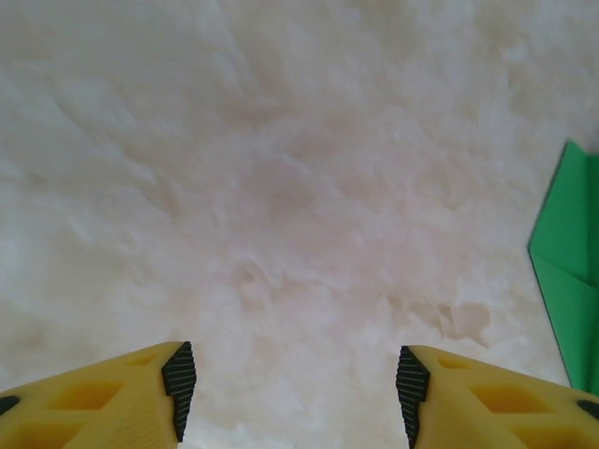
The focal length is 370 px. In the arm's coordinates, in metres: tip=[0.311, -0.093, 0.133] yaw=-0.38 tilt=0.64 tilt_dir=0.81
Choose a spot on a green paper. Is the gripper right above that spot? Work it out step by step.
Green paper: at (564, 240)
Where the gripper would land: (239, 314)
Gap right in the image ≈ 0.234 m
Gap up in the image ≈ 0.048 m
Image right, in the arm's axes = (cos(yaw), sin(yaw)) = (cos(-0.38), sin(-0.38)) = (0.929, -0.371)
Image up, in the arm's axes = (-sin(yaw), cos(yaw)) = (0.371, 0.929)
Move = gap right × image right + gap up × image up = 0.234 × (0.929, -0.371) + 0.048 × (0.371, 0.929) = (0.235, -0.042) m
New position = tip + move = (0.311, -0.093) + (0.235, -0.042) = (0.546, -0.135) m
Length of the move = √(0.235² + (-0.042)²) = 0.239 m
Lined up (within 0.02 m)? 0.239 ≥ 0.02, so no
